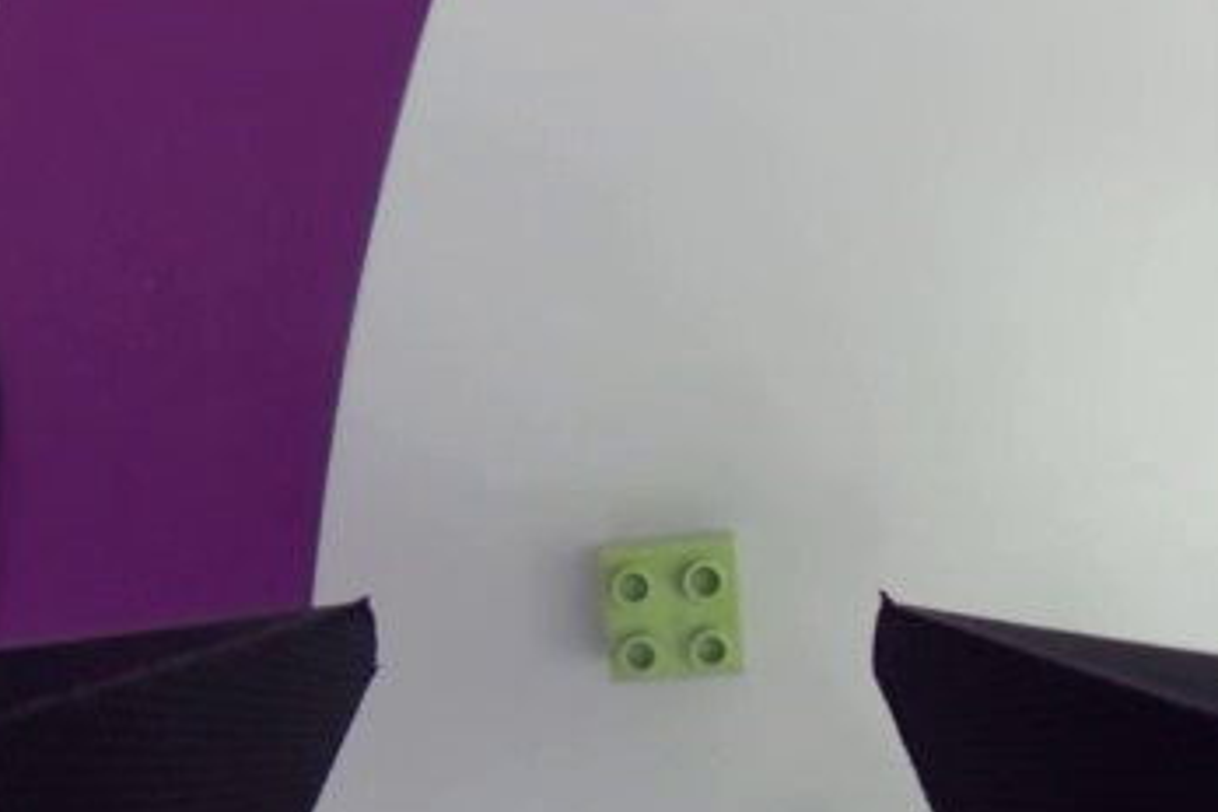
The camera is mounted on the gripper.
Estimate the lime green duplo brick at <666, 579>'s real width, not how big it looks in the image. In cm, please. The lime green duplo brick at <666, 579>: about 3.1 centimetres.
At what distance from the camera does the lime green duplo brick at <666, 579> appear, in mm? Depth: 185 millimetres.
